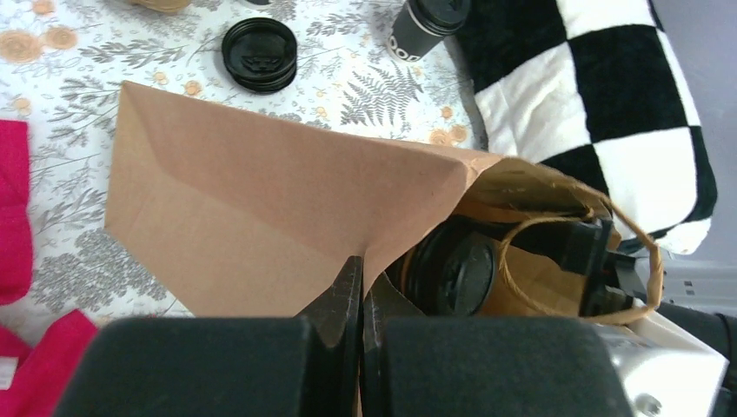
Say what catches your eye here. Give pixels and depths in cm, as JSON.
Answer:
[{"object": "paper bag", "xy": [261, 200], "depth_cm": 19.6}]

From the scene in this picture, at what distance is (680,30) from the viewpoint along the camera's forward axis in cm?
64.3

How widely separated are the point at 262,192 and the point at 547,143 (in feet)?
1.484

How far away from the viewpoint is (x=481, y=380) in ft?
0.100

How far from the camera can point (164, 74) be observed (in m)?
0.456

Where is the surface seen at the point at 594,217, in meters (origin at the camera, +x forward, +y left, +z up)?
(0.194, -0.117, -0.003)

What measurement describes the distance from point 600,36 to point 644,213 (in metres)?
0.252

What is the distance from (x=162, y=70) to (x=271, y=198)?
378 mm

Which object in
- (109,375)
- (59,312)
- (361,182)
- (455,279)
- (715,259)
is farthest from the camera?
(715,259)

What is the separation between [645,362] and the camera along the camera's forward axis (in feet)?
0.341

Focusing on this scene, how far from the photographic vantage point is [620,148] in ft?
1.639

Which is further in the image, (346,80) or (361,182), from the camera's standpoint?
(346,80)

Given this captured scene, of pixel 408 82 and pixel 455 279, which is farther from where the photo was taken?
pixel 408 82

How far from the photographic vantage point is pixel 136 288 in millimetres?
407

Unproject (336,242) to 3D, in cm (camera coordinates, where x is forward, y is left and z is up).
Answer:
(15.3, 1.4, -1.2)

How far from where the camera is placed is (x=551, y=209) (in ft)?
0.760

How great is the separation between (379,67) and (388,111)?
7.3 cm

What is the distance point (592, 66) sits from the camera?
50.2 centimetres
